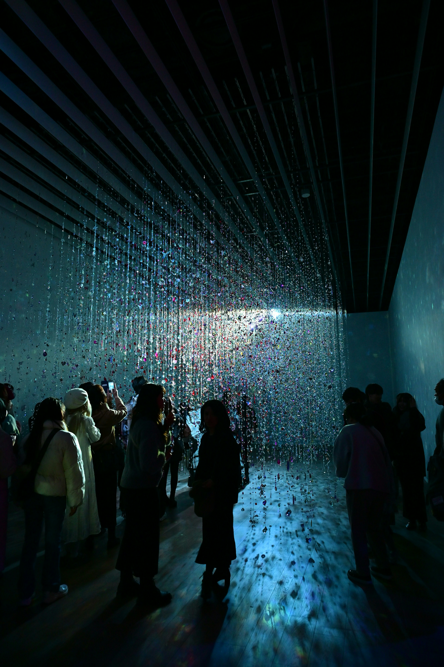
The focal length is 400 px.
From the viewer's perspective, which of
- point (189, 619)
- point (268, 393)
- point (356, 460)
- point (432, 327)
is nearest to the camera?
point (189, 619)

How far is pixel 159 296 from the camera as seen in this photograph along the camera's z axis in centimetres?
918

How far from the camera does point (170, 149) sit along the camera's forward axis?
508 cm

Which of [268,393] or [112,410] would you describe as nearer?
[112,410]

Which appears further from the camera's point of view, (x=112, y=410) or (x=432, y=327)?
(x=432, y=327)

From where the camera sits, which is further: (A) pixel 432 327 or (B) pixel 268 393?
(B) pixel 268 393

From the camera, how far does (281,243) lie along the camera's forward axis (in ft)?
26.3

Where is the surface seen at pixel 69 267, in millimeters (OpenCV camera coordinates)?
(-2825, -1224, 7484)

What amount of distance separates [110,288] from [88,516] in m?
5.82

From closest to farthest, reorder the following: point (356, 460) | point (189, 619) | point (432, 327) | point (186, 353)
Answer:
point (189, 619) < point (356, 460) < point (432, 327) < point (186, 353)

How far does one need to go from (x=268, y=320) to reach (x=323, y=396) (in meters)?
2.93

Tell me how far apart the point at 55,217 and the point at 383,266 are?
24.4 feet

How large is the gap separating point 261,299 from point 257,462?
4.20 metres

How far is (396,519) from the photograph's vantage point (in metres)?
4.33

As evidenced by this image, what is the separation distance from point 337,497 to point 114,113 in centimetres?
540

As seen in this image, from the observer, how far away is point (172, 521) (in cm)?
421

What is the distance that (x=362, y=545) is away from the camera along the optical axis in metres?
2.69

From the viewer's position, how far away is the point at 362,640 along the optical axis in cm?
203

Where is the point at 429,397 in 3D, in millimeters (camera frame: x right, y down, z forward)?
(3021, 937, 5895)

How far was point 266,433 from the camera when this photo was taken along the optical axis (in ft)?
37.6

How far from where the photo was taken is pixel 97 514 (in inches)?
130

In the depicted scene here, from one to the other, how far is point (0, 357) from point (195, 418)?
10.5 feet

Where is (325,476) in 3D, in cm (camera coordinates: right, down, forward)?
(176, 243, 685)
